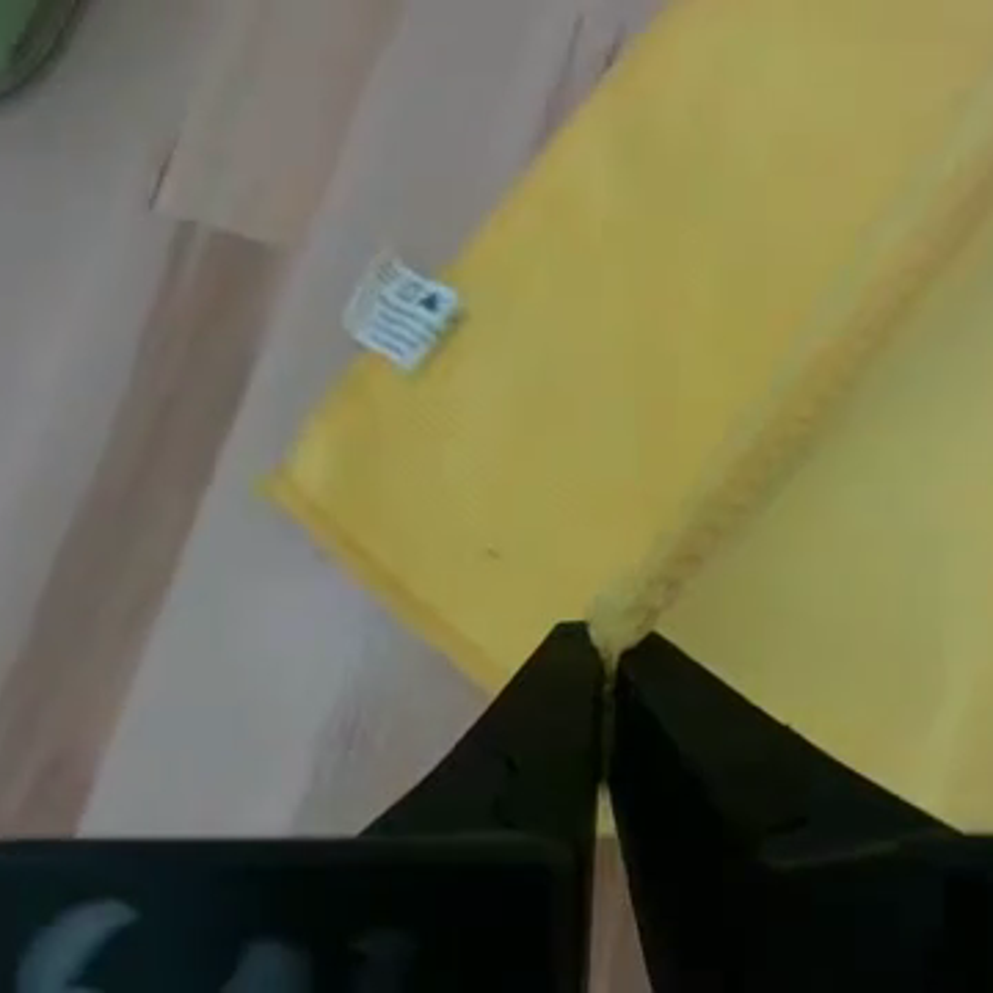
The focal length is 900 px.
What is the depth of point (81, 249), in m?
0.209
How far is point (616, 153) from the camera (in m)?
0.207
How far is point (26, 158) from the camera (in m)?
0.213
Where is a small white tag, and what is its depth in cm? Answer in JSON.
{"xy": [401, 313], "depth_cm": 20.2}
